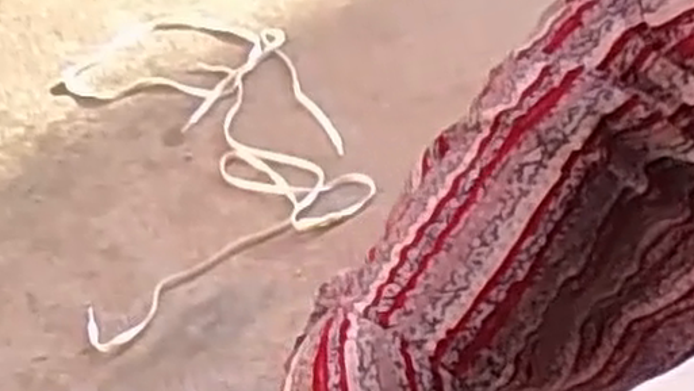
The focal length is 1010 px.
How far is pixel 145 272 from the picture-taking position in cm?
101.6

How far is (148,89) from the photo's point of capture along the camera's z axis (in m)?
1.286

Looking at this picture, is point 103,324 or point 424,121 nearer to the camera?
point 103,324

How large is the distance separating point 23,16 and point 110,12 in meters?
0.130

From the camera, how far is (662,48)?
269 millimetres

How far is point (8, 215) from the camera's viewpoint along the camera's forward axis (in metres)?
1.098

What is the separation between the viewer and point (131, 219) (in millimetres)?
1079

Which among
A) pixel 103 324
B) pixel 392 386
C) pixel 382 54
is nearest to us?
pixel 392 386

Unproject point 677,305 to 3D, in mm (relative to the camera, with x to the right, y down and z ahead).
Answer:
(98, 33, 307)

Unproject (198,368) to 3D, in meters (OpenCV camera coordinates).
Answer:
(-0.135, 0.157, 0.899)

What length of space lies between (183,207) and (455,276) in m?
0.845

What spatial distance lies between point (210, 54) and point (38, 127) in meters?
0.252

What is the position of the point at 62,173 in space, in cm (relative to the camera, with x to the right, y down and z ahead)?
(-33.3, -2.5, 116.3)

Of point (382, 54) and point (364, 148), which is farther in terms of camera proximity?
point (382, 54)

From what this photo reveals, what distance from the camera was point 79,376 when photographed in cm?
89.8

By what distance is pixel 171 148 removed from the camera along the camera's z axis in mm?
1192

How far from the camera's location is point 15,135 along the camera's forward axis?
4.059 ft

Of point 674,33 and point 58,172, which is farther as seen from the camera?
point 58,172

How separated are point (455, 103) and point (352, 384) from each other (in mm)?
1011

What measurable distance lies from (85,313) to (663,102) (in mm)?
788

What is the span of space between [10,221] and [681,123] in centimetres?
93.8

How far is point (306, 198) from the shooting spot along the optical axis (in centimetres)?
109.0

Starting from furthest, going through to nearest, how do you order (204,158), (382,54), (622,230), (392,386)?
(382,54) > (204,158) > (622,230) > (392,386)
